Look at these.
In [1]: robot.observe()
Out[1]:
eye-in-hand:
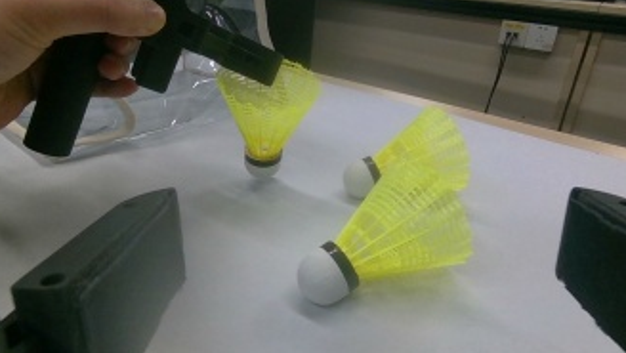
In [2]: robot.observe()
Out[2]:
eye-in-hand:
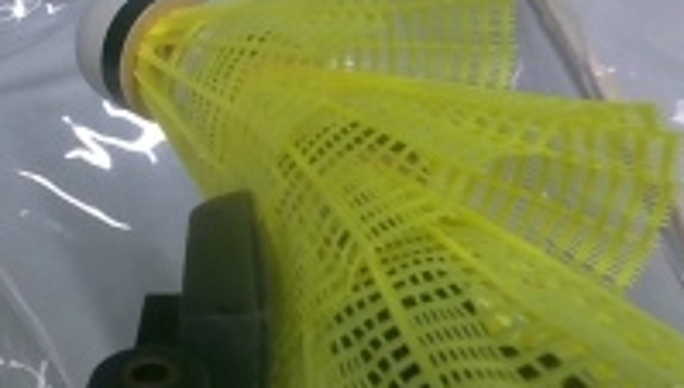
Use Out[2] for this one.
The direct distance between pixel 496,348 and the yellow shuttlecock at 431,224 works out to nineteen millimetres.
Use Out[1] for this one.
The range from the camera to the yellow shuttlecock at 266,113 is two hundred sixty-eight millimetres.
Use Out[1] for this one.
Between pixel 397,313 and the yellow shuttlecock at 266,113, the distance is one hundred forty-six millimetres.
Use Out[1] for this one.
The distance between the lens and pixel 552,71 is one thousand three hundred six millimetres.
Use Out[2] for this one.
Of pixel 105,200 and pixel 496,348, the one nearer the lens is pixel 496,348.
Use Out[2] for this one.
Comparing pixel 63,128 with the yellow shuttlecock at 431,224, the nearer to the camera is the yellow shuttlecock at 431,224.
